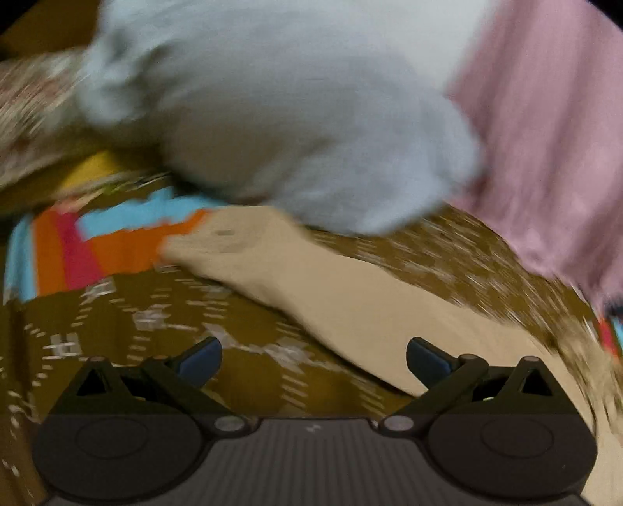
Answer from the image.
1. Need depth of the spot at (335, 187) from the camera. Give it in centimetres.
42.5 centimetres
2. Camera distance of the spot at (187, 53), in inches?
8.5 inches
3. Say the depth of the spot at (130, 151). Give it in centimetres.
35.7 centimetres
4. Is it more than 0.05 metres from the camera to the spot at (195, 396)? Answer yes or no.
Yes
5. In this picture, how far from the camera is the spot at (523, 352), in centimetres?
33.6 centimetres
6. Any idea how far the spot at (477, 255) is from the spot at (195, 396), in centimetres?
63.3 centimetres
